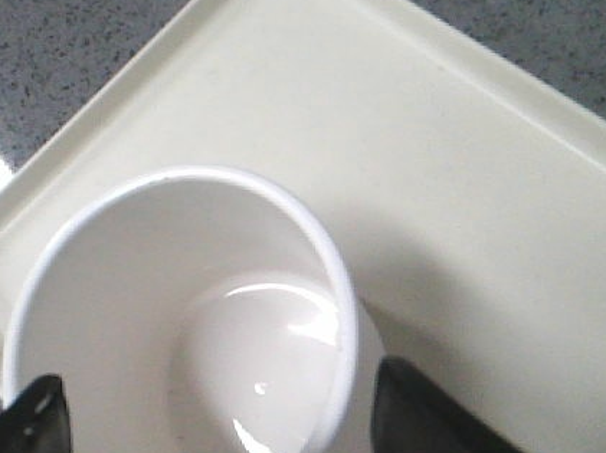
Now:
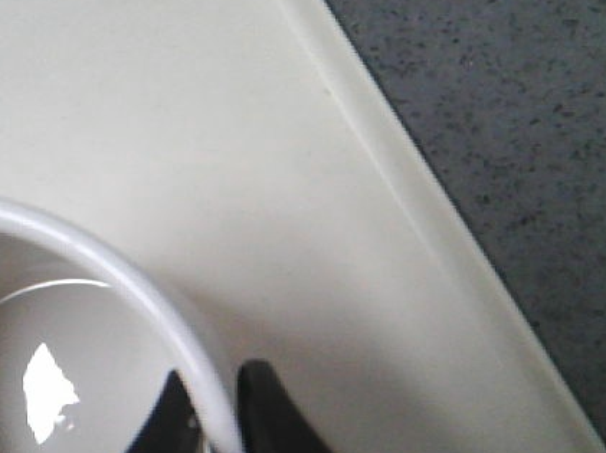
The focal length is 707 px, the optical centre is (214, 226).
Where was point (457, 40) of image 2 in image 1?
[531, 1]
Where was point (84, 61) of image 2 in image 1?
[249, 114]
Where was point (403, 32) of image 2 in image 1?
[486, 10]
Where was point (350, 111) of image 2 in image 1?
[465, 74]
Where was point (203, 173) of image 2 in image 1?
[364, 157]
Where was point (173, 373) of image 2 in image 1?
moved
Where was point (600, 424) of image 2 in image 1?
out of view
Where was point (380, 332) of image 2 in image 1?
[554, 223]
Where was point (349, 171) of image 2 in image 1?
[480, 116]
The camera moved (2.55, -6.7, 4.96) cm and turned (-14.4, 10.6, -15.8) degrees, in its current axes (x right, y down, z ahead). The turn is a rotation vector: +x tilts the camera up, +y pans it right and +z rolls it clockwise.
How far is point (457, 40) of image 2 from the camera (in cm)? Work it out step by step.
Match in image 1: (531, 1)
Lens distortion: small
Without the rotation = (531, 1) rotated by (14.4, -10.6, 15.8) degrees = (482, -103)
Disparity in y = -103 - 40 = -143 px
Pixels from centre = -103 - 226 = -329 px
Depth = (focal length * move down - pixels from centre * move ahead) / disparity = (707 * (-6.7) - (-329) * 4.96) / (-143) = (-4736.9 - (-1631.84)) / (-143) = -3105.06 / (-143) = 21.7 cm
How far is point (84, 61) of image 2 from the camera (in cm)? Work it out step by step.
Match in image 1: (249, 114)
Lens distortion: small
Without the rotation = (249, 114) rotated by (14.4, -10.6, 15.8) degrees = (174, -82)
Disparity in y = -82 - 61 = -143 px
Pixels from centre = -82 - 226 = -308 px
Depth = (focal length * move down - pixels from centre * move ahead) / disparity = (707 * (-6.7) - (-308) * 4.96) / (-143) = (-4736.9 - (-1527.68)) / (-143) = -3209.22 / (-143) = 22.4 cm
